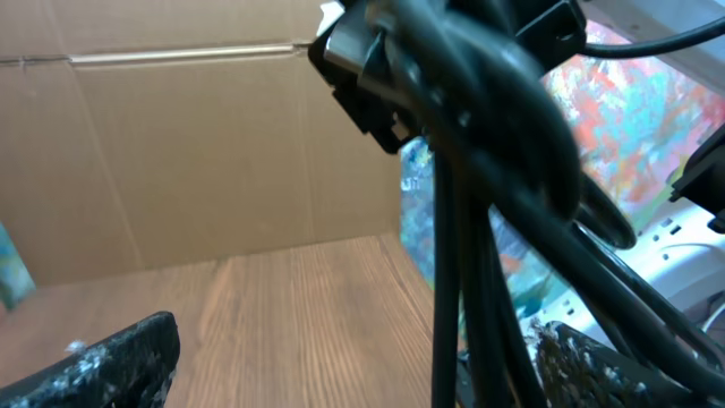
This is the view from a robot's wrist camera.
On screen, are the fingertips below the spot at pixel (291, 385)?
no
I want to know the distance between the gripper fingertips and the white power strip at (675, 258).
29.5 centimeters
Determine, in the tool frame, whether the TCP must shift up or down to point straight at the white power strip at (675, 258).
down
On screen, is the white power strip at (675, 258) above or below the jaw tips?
above
